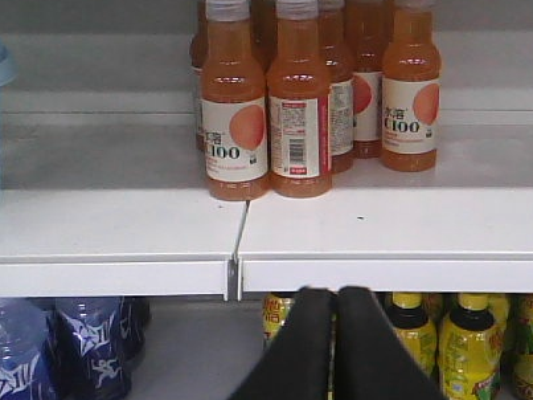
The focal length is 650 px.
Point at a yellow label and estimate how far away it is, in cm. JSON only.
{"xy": [470, 354], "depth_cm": 68.1}
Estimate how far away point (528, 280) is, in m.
0.568
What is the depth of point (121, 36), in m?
0.836
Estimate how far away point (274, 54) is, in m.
0.648
